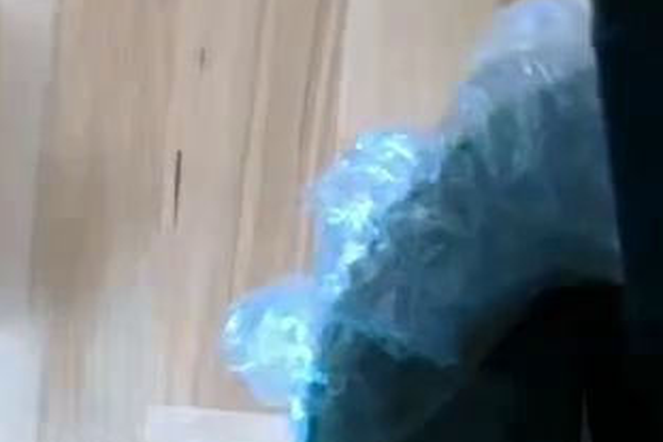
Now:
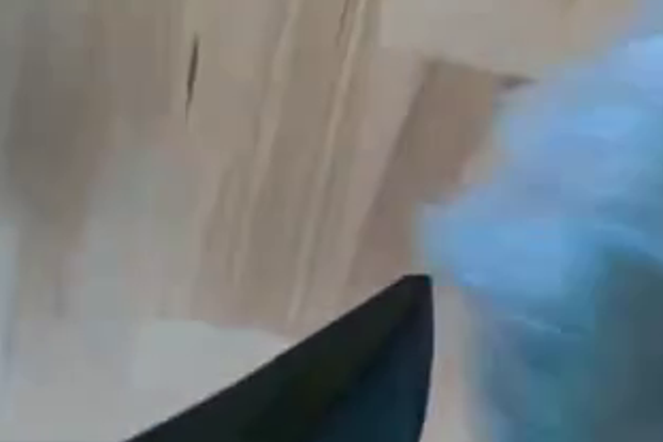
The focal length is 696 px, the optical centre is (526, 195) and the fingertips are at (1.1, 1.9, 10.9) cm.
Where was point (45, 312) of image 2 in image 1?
[68, 405]
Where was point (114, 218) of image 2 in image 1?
[119, 318]
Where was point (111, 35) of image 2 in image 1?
[108, 157]
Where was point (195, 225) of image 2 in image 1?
[187, 317]
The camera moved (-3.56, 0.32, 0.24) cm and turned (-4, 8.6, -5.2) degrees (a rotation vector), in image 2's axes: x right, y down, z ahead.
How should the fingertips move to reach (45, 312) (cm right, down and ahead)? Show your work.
In image 1: (68, 405)
Lens distortion: small
Corrected for the turn = (68, 405) rotated by (4, -8.6, 5.2) degrees = (-107, 324)
Disparity in x = -107 - 45 = -152 px
Pixels from centre = -107 - 526 = -633 px
Depth = (focal length * move right - pixels from centre * move ahead) / disparity = (696 * (-3.56) - (-633) * 0.24) / (-152) = (-2477.76 - (-151.92)) / (-152) = -2325.84 / (-152) = 15.3 cm
Right of the camera = (x - centre x) * depth / focal length = (45 - 526) * 15.3 / 696 = -10.6 cm
Down from the camera = (y - centre y) * depth / focal length = (312 - 195) * 15.3 / 696 = 2.6 cm
From the fingertips = (right, down, depth) - fingertips = (-10.6, 2.6, 15.3) - (1.1, 1.9, 10.9) = (-11.7, 0.7, 4.4) cm
Between the fingers? no
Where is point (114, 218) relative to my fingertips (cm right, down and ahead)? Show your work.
In image 1: (119, 318)
Lens distortion: small
Corrected for the turn = (119, 318) rotated by (4, -8.6, 5.2) degrees = (-40, 233)
Disparity in x = -40 - 114 = -154 px
Pixels from centre = -40 - 526 = -566 px
Depth = (focal length * move right - pixels from centre * move ahead) / disparity = (696 * (-3.56) - (-566) * 0.24) / (-154) = (-2477.76 - (-135.84)) / (-154) = -2341.92 / (-154) = 15.2 cm
Right of the camera = (x - centre x) * depth / focal length = (114 - 526) * 15.2 / 696 = -9.0 cm
Down from the camera = (y - centre y) * depth / focal length = (218 - 195) * 15.2 / 696 = 0.5 cm
From the fingertips = (right, down, depth) - fingertips = (-9.0, 0.5, 15.2) - (1.1, 1.9, 10.9) = (-10.1, -1.4, 4.3) cm
Between the fingers? no
